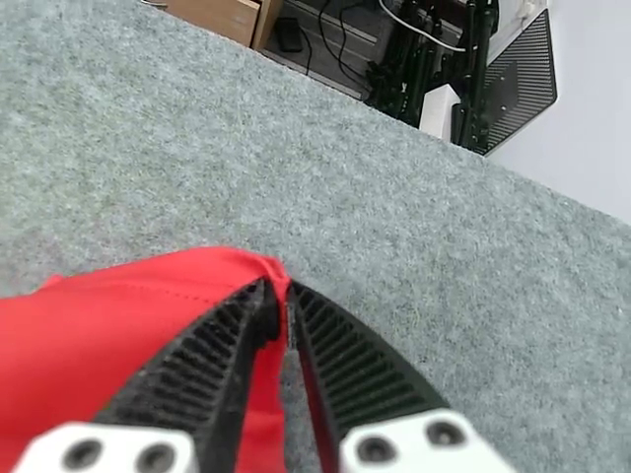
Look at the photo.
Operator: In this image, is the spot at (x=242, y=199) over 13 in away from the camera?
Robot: no
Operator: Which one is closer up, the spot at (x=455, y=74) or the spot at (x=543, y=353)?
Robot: the spot at (x=543, y=353)
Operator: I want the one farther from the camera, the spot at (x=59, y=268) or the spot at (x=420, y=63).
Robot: the spot at (x=420, y=63)
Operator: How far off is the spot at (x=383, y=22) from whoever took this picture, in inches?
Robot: 45.5 in
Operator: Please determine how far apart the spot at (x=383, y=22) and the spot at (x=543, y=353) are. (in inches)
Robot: 43.8 in
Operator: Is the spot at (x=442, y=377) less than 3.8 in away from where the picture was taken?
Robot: no
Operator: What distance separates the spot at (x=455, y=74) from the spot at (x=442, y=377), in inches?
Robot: 37.5 in
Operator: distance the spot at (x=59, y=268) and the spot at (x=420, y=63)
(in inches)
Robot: 40.5 in
